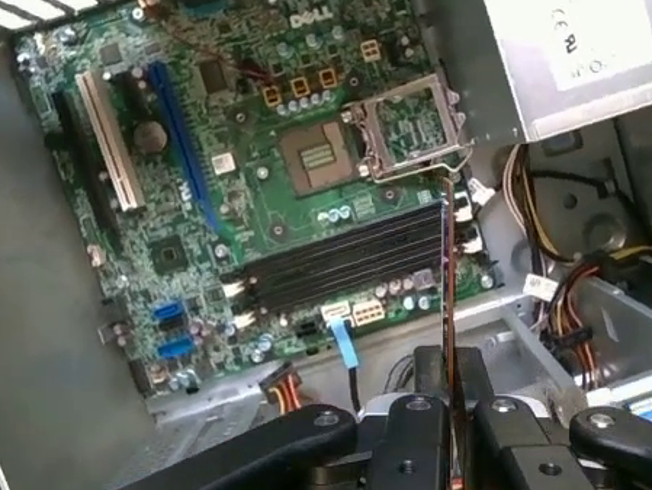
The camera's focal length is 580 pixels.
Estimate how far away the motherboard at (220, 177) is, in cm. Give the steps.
Actual size ≈ 24.6 cm
Endpoints: (80, 222), (455, 103)
Size in the image = sqrt((455 - 80)^2 + (222 - 103)^2) = 393 px
Distance from the camera = focal length * actual size / size in the image = 580 * 24.6 / 393 = 36.3 cm
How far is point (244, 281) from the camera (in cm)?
35.6
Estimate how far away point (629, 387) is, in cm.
23.1
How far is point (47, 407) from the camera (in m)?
0.29
